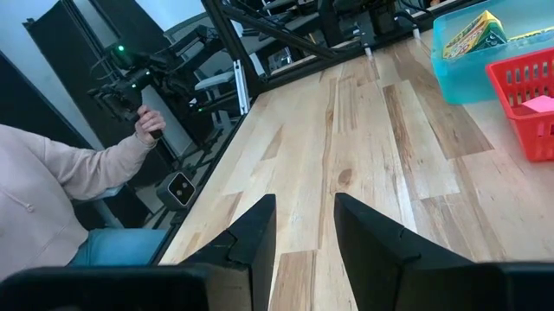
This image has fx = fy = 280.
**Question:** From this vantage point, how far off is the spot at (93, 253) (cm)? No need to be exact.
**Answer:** 83

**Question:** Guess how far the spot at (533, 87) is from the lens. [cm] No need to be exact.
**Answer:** 29

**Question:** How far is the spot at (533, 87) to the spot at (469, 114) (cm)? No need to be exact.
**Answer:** 6

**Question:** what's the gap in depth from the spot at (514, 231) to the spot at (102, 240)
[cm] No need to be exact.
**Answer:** 65

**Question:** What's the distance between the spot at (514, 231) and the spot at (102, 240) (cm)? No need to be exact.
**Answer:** 100

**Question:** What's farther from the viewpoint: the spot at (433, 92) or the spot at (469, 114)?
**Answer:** spot at (433, 92)

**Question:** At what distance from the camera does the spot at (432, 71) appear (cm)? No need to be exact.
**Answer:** 46

